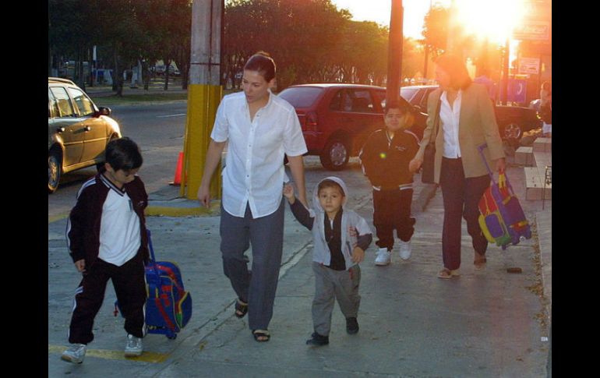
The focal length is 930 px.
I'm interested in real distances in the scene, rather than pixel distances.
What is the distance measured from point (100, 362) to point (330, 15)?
6909cm

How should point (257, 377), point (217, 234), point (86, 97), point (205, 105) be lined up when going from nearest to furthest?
point (257, 377) → point (217, 234) → point (205, 105) → point (86, 97)

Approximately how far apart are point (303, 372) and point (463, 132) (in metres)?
3.06

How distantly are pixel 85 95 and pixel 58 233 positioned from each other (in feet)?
16.6

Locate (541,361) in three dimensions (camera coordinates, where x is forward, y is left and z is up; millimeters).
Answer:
(5406, -1407, -1001)

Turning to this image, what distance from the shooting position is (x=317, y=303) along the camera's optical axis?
18.8 feet

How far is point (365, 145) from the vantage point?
26.8 ft

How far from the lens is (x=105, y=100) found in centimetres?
4866

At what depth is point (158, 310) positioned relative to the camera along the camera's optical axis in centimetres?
564

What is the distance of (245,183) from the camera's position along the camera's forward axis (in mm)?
5660

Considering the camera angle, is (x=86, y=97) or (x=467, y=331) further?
(x=86, y=97)

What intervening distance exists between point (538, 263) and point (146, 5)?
50088 mm

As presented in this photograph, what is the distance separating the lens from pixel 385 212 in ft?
27.1

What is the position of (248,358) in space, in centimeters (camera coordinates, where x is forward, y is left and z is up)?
(542, 30, -99)

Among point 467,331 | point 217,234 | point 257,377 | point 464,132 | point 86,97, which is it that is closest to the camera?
point 257,377

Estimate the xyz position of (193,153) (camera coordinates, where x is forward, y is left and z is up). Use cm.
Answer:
(1158, 132, 44)

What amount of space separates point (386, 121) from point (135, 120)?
24170 mm

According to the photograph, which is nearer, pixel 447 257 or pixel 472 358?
pixel 472 358

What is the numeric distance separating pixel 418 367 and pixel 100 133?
33.6 ft

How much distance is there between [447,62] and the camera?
754cm

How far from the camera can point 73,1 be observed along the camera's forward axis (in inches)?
1946

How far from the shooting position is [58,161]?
1304 cm

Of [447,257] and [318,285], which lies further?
[447,257]
